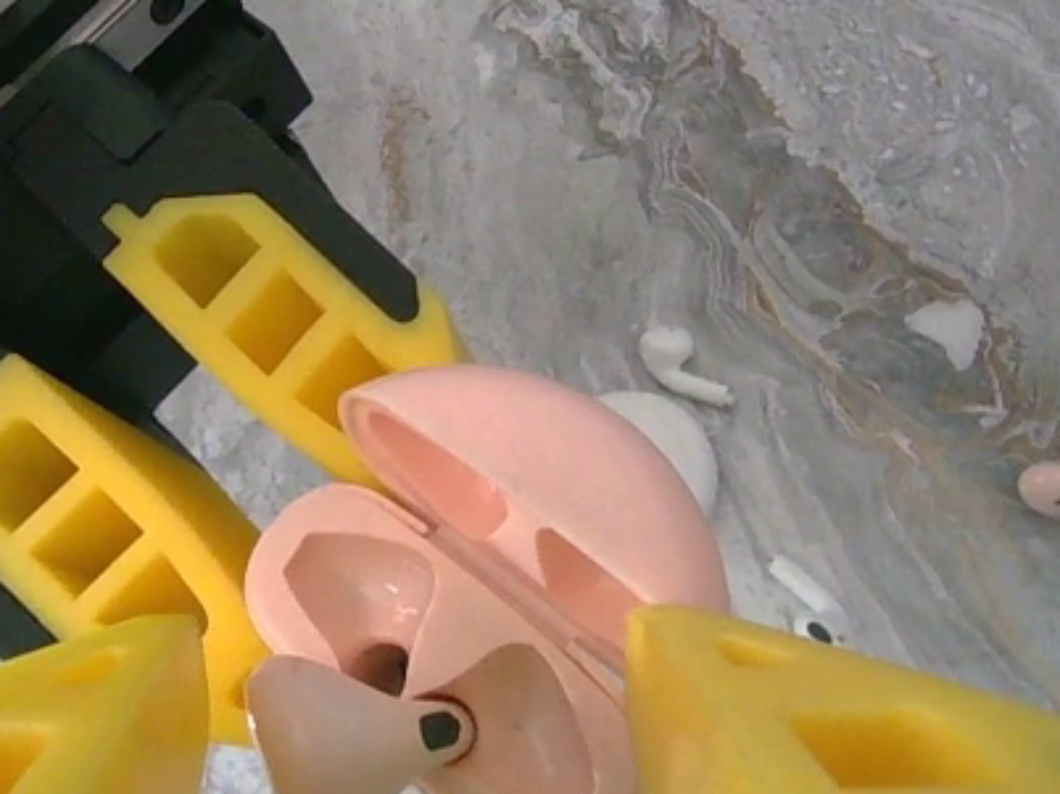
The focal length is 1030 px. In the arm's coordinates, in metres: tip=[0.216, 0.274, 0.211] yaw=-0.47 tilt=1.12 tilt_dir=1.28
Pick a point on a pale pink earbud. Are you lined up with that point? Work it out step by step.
Pale pink earbud: pixel (1058, 489)
Where the gripper would land, going straight down: (462, 689)
Gap right in the picture ≈ 0.097 m
Gap up in the picture ≈ 0.074 m
Picture right, in the arm's axes = (cos(yaw), sin(yaw)) = (cos(-0.47), sin(-0.47)) = (0.892, -0.453)
Picture up, in the arm's axes = (-sin(yaw), cos(yaw)) = (0.453, 0.892)
Move = gap right · picture right + gap up · picture up = 0.097 · (0.892, -0.453) + 0.074 · (0.453, 0.892) = (0.120, 0.022) m
New position = tip + move = (0.216, 0.274) + (0.120, 0.022) = (0.336, 0.296) m
Distance to move = √(0.120² + 0.022²) = 0.122 m
Lined up (within 0.02 m)? 0.122 ≥ 0.02, so no
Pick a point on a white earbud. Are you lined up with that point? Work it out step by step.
White earbud: pixel (665, 346)
Where the gripper would land, going straight down: (462, 689)
Gap right in the picture ≈ 0.012 m
Gap up in the picture ≈ 0.138 m
Picture right, in the arm's axes = (cos(yaw), sin(yaw)) = (cos(-0.47), sin(-0.47)) = (0.892, -0.453)
Picture up, in the arm's axes = (-sin(yaw), cos(yaw)) = (0.453, 0.892)
Move = gap right · picture right + gap up · picture up = 0.012 · (0.892, -0.453) + 0.138 · (0.453, 0.892) = (0.073, 0.118) m
New position = tip + move = (0.216, 0.274) + (0.073, 0.118) = (0.289, 0.392) m
Distance to move = √(0.073² + 0.118²) = 0.139 m
Lined up (within 0.02 m)? 0.139 ≥ 0.02, so no
